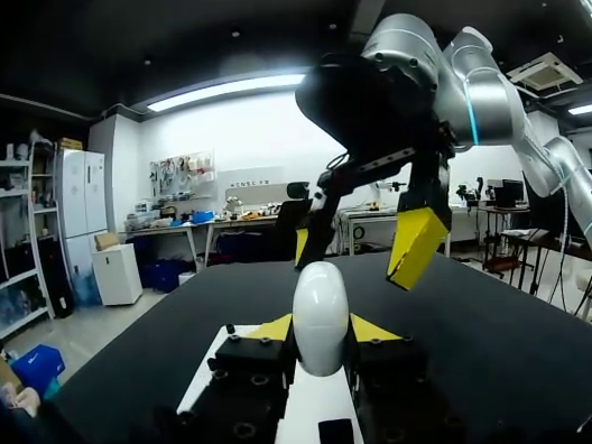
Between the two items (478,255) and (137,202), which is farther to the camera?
(137,202)

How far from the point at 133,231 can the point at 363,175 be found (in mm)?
3336

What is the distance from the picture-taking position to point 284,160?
305.4 cm

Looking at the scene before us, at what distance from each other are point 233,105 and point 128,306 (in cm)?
292.4

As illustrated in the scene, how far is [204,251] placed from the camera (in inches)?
117.87

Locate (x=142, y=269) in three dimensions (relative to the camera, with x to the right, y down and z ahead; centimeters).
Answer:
(-194.7, 57.4, 248.8)

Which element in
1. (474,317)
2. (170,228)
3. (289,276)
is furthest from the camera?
(170,228)

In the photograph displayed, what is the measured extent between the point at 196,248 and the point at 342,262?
9.222 ft

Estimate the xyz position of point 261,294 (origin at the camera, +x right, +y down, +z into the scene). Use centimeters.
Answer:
(-6.9, 14.1, 44.8)

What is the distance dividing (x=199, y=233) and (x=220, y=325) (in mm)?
2912

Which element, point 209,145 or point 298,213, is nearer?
point 298,213

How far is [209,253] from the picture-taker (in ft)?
9.167

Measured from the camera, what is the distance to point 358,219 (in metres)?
2.193

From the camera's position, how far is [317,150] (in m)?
3.016

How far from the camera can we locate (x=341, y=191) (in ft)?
0.694

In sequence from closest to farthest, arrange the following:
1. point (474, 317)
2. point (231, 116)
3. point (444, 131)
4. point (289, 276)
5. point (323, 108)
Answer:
point (444, 131), point (323, 108), point (474, 317), point (289, 276), point (231, 116)

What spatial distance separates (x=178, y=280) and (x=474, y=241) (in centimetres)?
419.6

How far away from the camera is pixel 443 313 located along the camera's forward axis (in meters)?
0.286

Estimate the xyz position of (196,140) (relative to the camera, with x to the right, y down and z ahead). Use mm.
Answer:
(-1481, -1183, 3124)

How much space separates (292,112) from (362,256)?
112.52 inches

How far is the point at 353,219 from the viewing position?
220.6 cm

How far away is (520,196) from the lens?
2455 mm
